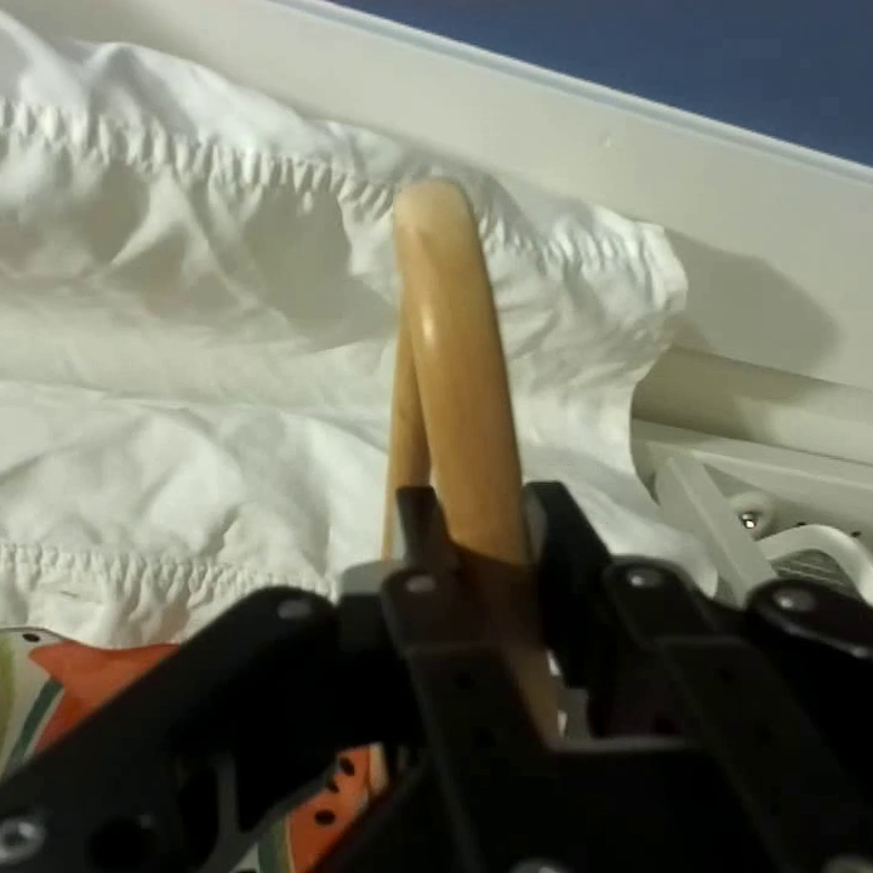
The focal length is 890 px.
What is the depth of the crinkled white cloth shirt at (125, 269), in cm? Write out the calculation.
Real size ≈ 16.8 cm
Edge pixels: (125, 45), (125, 644)
Apparent size = 644 − 45 = 599 px
Distance = focal length × real size ÷ apparent size = 890 × 16.8 ÷ 599 = 25.0 cm
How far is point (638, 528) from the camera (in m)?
0.282
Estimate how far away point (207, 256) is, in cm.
26.4
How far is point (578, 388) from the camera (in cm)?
33.8
